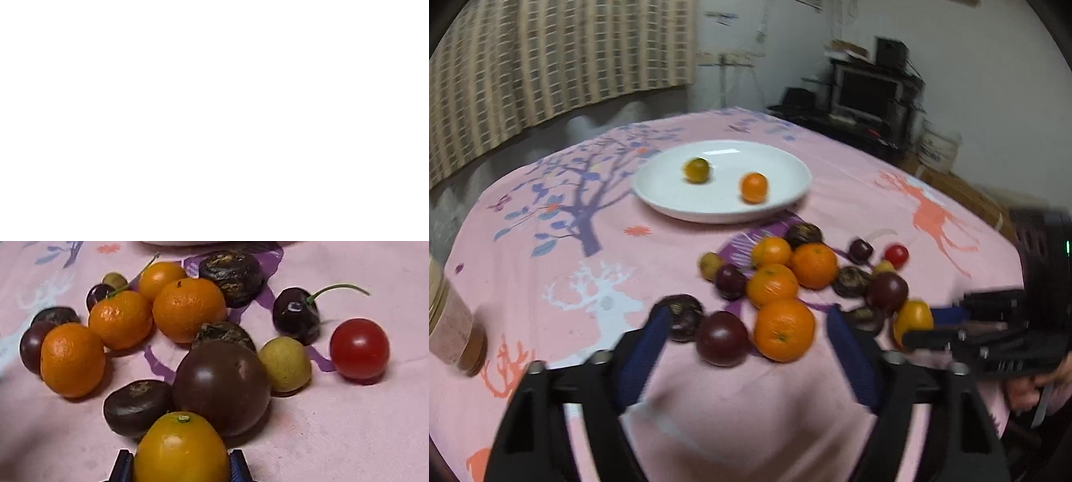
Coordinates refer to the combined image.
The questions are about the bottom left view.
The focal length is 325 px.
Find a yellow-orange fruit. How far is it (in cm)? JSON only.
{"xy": [181, 467], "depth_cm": 10.4}
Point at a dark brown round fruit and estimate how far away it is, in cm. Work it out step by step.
Pixel: (136, 407)
Endpoints: (111, 428), (163, 381)
Span in pixels = √((163 - 111)² + (428 - 381)²) = 70 px
True span ≈ 3.3 cm
Depth = focal length · true span / span in pixels = 325 · 3.3 / 70 = 15.3 cm
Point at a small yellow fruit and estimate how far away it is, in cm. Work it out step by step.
Pixel: (285, 365)
Endpoints: (275, 338), (298, 389)
Span in pixels = √((298 - 275)² + (389 - 338)²) = 56 px
True span ≈ 2.6 cm
Depth = focal length · true span / span in pixels = 325 · 2.6 / 56 = 15.1 cm
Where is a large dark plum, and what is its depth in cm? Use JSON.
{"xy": [222, 388], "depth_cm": 12.1}
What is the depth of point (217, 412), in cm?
12.3
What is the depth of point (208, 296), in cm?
18.0
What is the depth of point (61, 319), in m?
0.247
